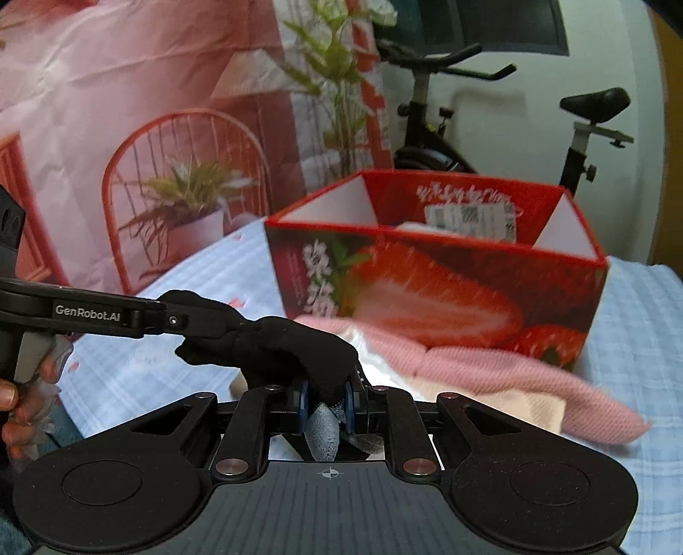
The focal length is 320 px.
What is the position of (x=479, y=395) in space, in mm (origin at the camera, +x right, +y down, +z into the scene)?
(110, 70, 205)

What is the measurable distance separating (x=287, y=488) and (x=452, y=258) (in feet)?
0.666

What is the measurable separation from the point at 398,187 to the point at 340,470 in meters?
0.433

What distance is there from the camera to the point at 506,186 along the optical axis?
347 mm

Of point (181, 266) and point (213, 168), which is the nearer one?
point (181, 266)

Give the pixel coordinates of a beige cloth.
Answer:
[512, 406]

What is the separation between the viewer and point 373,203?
1.527 ft

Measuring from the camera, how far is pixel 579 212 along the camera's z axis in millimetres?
234

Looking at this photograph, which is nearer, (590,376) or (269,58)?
(590,376)

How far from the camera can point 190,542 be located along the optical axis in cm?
3.6

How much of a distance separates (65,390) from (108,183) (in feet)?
1.324

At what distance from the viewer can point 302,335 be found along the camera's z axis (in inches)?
5.45

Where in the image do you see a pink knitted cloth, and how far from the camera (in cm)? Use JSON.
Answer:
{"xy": [491, 371], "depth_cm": 21.7}

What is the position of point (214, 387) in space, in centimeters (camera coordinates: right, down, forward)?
(-11.3, 8.8, 29.7)

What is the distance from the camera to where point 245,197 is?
0.723 m

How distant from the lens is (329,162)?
0.864 metres

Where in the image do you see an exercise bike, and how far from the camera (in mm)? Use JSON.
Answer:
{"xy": [421, 128], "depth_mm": 988}

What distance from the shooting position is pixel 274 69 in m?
0.639

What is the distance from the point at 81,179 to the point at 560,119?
1.445 meters

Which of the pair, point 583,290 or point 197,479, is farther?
point 583,290
